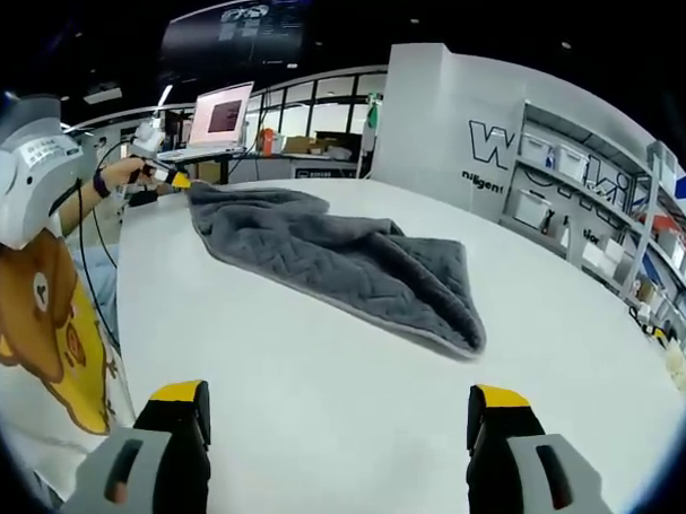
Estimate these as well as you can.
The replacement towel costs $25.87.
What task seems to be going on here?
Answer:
Someone seems to be using hand-held grippers to handle or fold a cloth on a table.
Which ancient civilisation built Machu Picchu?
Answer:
The Inca
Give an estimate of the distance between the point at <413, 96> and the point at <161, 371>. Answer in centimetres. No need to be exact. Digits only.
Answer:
329
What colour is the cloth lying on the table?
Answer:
Dark grey
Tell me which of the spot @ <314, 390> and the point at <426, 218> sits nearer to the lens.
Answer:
spot @ <314, 390>
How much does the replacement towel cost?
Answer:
The replacement towel costs $25.87.
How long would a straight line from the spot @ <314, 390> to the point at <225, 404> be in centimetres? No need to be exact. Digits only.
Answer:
7
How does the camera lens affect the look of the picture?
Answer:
Wide-angle, curved distortion with dark corners
